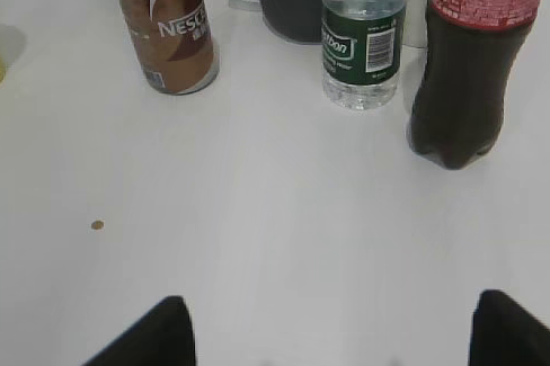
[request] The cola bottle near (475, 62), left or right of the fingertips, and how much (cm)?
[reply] right 7.9
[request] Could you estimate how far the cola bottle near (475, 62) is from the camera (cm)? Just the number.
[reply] 29.9
